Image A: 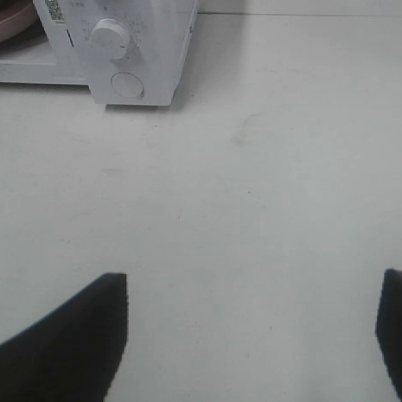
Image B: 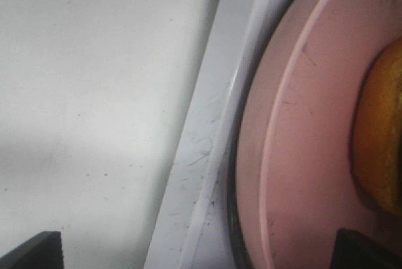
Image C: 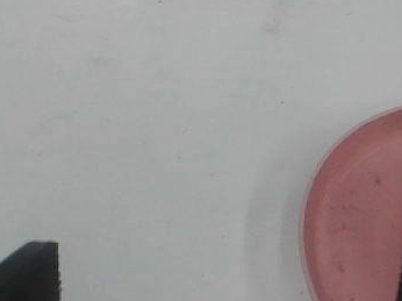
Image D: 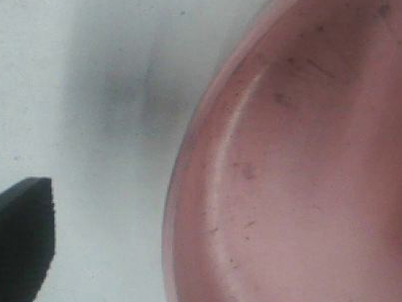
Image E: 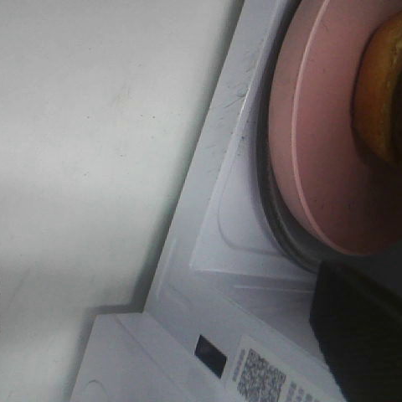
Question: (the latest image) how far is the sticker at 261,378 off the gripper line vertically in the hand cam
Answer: 5 centimetres down

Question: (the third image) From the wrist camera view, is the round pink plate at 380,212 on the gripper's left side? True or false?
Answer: false

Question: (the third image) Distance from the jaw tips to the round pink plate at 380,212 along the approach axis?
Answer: 23 centimetres

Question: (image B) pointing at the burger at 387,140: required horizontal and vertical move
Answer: 10 centimetres right, 1 centimetre up

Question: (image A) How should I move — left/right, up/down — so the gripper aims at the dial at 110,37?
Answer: 13 centimetres left, 6 centimetres up

